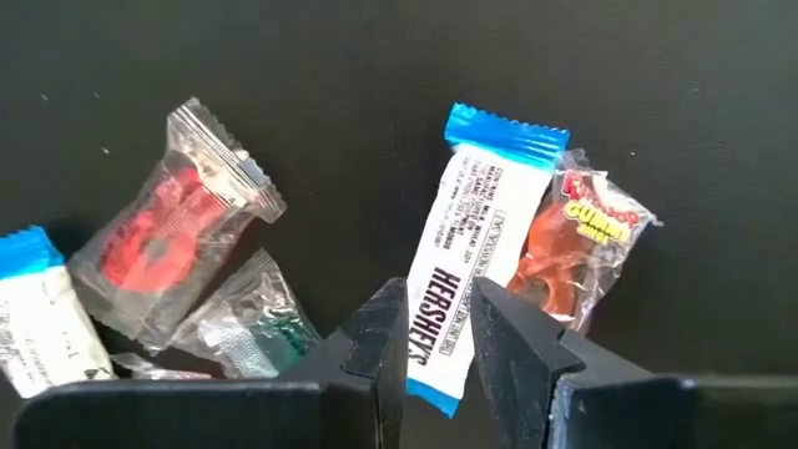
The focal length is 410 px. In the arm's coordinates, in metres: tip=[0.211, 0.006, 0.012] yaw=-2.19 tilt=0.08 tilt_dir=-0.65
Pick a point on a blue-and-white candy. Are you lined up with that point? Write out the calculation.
Blue-and-white candy: at (464, 270)
Where the gripper would land: (444, 286)
Offset right in the image ≈ 0.005 m
Offset up in the image ≈ 0.005 m
Image right, in the arm's axes = (cos(yaw), sin(yaw)) = (cos(-2.19), sin(-2.19)) = (-0.580, -0.814)
Image up, in the arm's axes = (-sin(yaw), cos(yaw)) = (0.814, -0.580)
Move = offset right × image right + offset up × image up = 0.005 × (-0.580, -0.814) + 0.005 × (0.814, -0.580) = (0.001, -0.007) m
Target = tip + move = (0.211, 0.006) + (0.001, -0.007) = (0.212, -0.001) m
Distance to move = √(0.001² + (-0.007)²) = 0.007 m
Lined up (within 0.02 m)? 0.007 < 0.02, so yes
